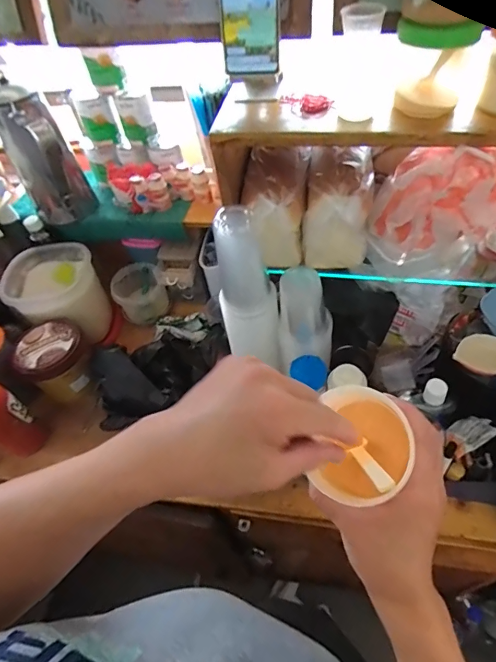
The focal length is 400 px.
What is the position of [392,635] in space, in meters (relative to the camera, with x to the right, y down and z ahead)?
(0.107, 0.223, 0.305)

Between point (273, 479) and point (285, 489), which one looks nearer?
point (273, 479)

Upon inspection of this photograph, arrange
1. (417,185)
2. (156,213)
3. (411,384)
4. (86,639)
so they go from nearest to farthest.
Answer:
(86,639)
(417,185)
(411,384)
(156,213)

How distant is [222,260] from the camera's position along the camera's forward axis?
565 millimetres

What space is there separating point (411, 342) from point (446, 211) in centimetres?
29.4

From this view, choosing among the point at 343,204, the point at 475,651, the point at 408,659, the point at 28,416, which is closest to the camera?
the point at 408,659

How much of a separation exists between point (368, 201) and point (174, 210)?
1.550ft

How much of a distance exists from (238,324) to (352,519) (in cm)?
36.3

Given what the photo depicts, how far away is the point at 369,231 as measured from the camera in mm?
599

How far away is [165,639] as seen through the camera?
1.006ft

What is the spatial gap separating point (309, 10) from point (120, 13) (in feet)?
0.816

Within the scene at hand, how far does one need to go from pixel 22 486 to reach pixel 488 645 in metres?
1.362

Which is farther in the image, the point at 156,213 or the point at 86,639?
the point at 156,213

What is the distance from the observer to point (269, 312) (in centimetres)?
63.8

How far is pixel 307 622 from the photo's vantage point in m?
1.236

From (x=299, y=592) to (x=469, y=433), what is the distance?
0.921 m

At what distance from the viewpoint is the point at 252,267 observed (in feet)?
1.891

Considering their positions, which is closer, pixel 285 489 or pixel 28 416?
pixel 285 489

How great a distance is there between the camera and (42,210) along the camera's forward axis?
87.3 centimetres

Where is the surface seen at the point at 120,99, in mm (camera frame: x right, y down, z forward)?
(-243, -445, 758)

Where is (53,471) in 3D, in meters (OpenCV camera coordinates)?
(-0.138, 0.099, 0.306)

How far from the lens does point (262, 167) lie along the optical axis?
0.561 m

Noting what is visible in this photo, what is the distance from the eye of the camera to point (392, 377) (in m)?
0.699
